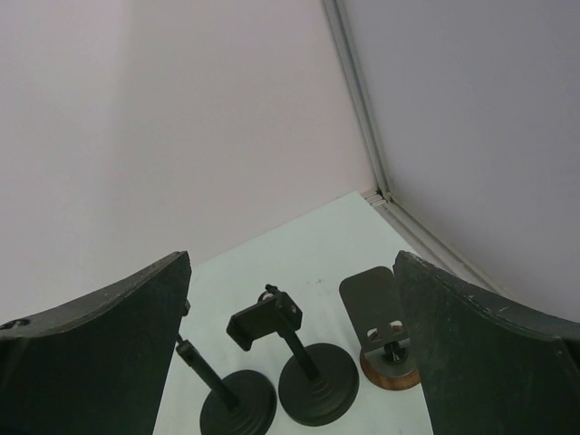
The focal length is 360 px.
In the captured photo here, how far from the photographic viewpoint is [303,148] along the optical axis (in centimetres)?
78.1

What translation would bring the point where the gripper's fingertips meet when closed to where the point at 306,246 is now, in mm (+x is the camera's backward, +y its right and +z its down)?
(-576, 27, 36)

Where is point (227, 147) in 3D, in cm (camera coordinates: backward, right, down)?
(-74.2, -14.0, -15.2)

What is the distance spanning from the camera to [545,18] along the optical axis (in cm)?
29.2

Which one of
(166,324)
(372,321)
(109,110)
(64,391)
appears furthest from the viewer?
(109,110)

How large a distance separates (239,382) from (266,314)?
0.701ft

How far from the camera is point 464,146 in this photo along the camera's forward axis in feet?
1.55

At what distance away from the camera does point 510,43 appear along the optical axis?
13.06 inches

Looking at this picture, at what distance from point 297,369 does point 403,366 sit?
14.4 centimetres

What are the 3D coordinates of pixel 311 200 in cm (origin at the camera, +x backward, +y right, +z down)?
(-84.4, 4.1, -4.6)

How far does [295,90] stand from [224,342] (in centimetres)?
50.2

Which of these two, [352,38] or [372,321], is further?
[352,38]

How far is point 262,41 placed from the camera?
66.5 centimetres

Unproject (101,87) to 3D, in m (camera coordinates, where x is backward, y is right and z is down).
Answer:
(-0.639, -0.351, -0.241)

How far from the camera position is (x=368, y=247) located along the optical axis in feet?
2.13

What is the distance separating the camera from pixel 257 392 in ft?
1.60

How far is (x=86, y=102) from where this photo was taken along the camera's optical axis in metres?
0.65

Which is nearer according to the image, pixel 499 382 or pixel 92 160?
pixel 499 382

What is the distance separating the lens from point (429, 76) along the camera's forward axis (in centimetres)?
48.1

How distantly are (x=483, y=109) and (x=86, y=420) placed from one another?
45.4cm

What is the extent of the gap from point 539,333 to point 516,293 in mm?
513

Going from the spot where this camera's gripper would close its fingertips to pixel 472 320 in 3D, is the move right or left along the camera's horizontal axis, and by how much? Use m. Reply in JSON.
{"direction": "right", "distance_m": 0.044}

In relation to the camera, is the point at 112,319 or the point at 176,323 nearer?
the point at 112,319

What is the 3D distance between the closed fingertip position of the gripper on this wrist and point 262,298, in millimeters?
251

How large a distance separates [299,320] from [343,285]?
0.08m

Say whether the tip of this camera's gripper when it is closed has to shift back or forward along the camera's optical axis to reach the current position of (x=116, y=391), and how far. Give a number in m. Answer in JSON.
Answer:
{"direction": "back", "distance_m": 0.059}

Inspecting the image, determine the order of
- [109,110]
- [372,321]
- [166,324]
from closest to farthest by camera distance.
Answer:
[166,324] < [372,321] < [109,110]
